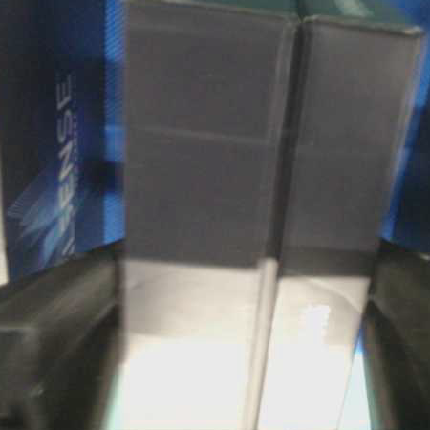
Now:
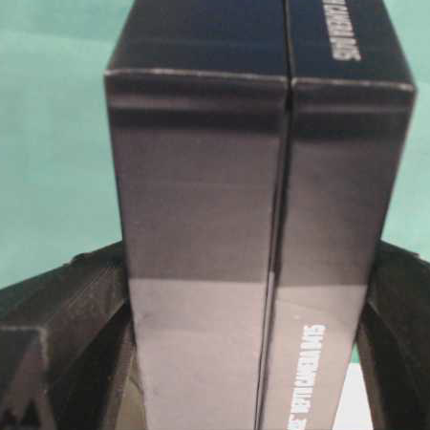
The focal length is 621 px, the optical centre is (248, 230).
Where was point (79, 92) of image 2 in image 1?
out of view
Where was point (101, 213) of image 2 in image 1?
out of view
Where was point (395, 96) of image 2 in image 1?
moved
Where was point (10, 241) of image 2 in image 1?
out of view
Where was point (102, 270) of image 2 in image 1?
on the gripper
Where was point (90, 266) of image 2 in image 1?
on the gripper
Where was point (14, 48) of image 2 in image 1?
out of view
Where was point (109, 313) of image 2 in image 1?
on the gripper
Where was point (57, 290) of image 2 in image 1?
on the gripper
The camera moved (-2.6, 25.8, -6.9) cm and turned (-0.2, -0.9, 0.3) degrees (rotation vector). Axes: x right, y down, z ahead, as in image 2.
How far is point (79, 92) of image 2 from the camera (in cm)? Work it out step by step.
In image 1: out of view, so can't triangulate
Depth by eye: about 43.3 cm
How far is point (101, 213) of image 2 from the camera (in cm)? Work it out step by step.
In image 1: out of view, so can't triangulate
Depth by eye: about 47.3 cm
